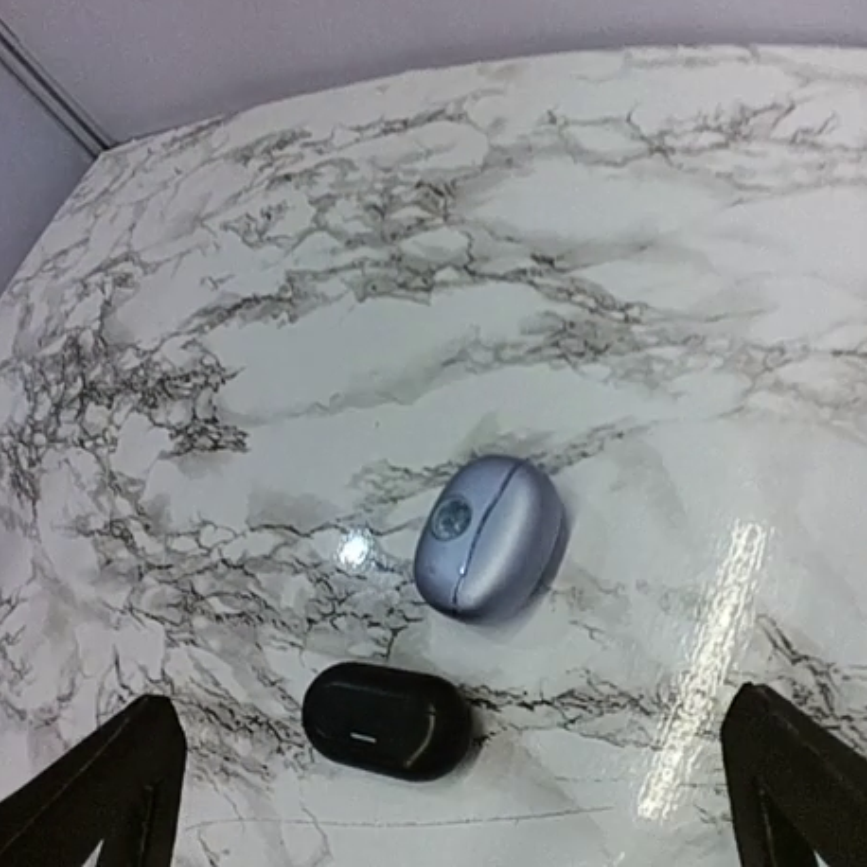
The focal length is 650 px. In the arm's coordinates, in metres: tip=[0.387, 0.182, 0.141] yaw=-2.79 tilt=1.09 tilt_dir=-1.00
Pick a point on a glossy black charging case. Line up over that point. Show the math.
Glossy black charging case: pixel (383, 720)
Where the gripper would land: (601, 760)
Gap right in the picture ~ -0.068 m
Gap up in the picture ~ 0.018 m
Picture right, in the arm's axes = (cos(yaw), sin(yaw)) = (cos(-2.79), sin(-2.79)) = (-0.939, -0.344)
Picture up, in the arm's axes = (-sin(yaw), cos(yaw)) = (0.344, -0.939)
Move = gap right * picture right + gap up * picture up = -0.068 * (-0.939, -0.344) + 0.018 * (0.344, -0.939) = (0.070, 0.006) m
Target = tip + move = (0.387, 0.182) + (0.070, 0.006) = (0.457, 0.188) m
Length of the move = sqrt(0.070**2 + 0.006**2) = 0.070 m
Already lined up (within 0.02 m)? 0.070 >= 0.02, so no
